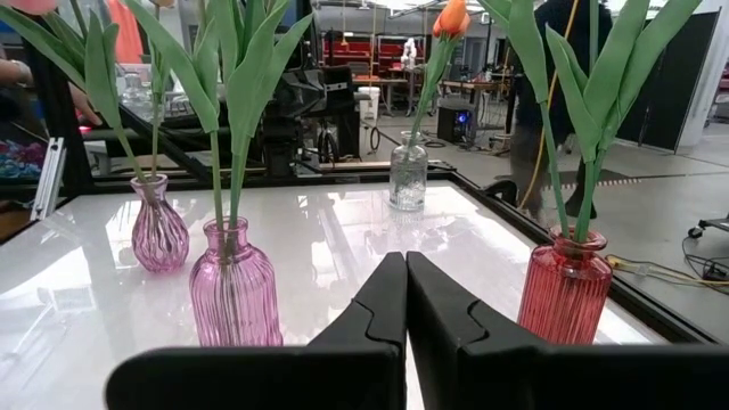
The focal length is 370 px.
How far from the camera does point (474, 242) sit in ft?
1.684

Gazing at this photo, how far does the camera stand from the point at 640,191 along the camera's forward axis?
3162mm

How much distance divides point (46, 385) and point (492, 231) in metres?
0.517

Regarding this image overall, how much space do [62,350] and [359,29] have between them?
15.116 feet

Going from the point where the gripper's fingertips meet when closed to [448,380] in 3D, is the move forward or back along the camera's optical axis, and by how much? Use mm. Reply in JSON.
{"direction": "back", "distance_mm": 44}

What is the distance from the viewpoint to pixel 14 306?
365 mm

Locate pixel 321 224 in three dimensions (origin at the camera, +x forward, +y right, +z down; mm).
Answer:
(556, -73, 28)

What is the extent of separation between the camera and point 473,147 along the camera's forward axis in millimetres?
4354

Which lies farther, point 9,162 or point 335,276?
point 9,162

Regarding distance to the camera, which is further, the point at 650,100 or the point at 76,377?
the point at 650,100

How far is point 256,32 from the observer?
0.594ft

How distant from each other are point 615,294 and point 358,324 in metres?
0.446

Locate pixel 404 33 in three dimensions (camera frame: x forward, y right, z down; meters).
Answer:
(4.409, 0.420, -2.086)

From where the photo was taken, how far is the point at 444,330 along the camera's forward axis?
65mm

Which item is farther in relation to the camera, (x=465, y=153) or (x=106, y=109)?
(x=465, y=153)

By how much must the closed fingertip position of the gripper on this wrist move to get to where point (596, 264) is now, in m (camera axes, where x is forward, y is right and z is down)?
(0.134, 0.141, 0.021)

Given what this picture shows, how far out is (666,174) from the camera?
3.559 m

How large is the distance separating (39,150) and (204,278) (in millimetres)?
1553

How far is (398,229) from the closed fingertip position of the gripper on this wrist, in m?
0.441

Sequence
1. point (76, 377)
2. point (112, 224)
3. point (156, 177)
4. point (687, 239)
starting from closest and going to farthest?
1. point (76, 377)
2. point (156, 177)
3. point (112, 224)
4. point (687, 239)

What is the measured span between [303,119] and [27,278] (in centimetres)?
49.1

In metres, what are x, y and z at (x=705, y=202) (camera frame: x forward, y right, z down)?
(2.937, 2.715, -0.035)

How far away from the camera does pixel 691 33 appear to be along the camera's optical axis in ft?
13.716

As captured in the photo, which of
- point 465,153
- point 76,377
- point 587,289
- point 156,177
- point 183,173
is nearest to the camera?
point 587,289

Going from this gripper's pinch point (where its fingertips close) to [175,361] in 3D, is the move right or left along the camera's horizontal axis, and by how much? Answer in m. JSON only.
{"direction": "left", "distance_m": 0.029}

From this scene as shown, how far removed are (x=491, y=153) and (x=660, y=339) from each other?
13.061 ft

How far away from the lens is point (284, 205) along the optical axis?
2.053 feet
